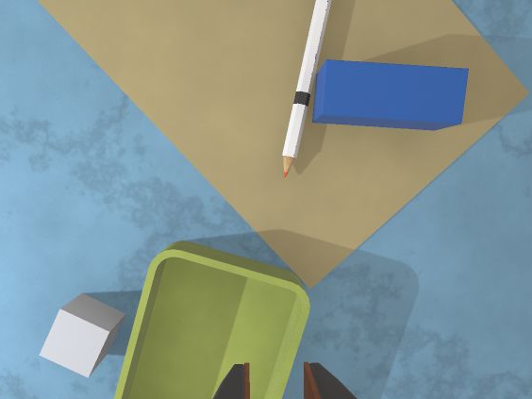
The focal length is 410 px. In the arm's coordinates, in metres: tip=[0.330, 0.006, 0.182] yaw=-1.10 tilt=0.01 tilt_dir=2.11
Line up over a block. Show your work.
Block: pixel (390, 95)
Spot straight below the gripper: (263, 276)
Offset right in the image ~ 0.075 m
Offset up in the image ~ 0.119 m
Image right, in the arm's axes = (cos(yaw), sin(yaw)) = (cos(-1.10), sin(-1.10)) = (0.454, -0.891)
Image up, in the arm's axes = (-sin(yaw), cos(yaw)) = (0.891, 0.454)
Move = offset right * image right + offset up * image up = 0.075 * (0.454, -0.891) + 0.119 * (0.891, 0.454) = (0.140, -0.013) m
Goal = tip + move = (0.330, 0.006) + (0.140, -0.013) = (0.470, -0.007) m
Distance to move = sqrt(0.140**2 + (-0.013)**2) = 0.141 m
Lined up to begin with (within 0.02 m)? 0.141 >= 0.02, so no
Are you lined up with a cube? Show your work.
Cube: pixel (82, 334)
Spot straight below the gripper: (263, 276)
Offset right in the image ~ -0.119 m
Offset up in the image ~ -0.029 m
Image right, in the arm's axes = (cos(yaw), sin(yaw)) = (cos(-1.10), sin(-1.10)) = (0.454, -0.891)
Image up, in the arm's axes = (-sin(yaw), cos(yaw)) = (0.891, 0.454)
Move = offset right * image right + offset up * image up = -0.119 * (0.454, -0.891) + (-0.029) * (0.891, 0.454) = (-0.080, 0.093) m
Goal = tip + move = (0.330, 0.006) + (-0.080, 0.093) = (0.250, 0.099) m
Distance to move = sqrt((-0.080)**2 + 0.093**2) = 0.123 m
Lined up (within 0.02 m)? 0.123 >= 0.02, so no
